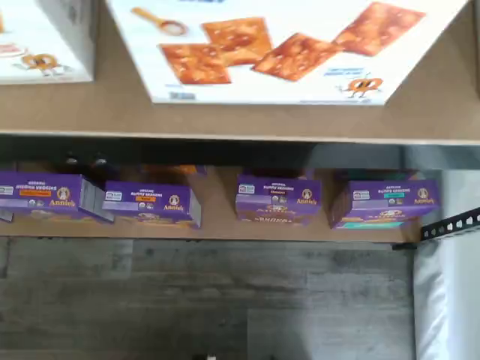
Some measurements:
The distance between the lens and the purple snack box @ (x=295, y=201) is 71.6cm.
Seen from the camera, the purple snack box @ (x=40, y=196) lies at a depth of 71.8cm.
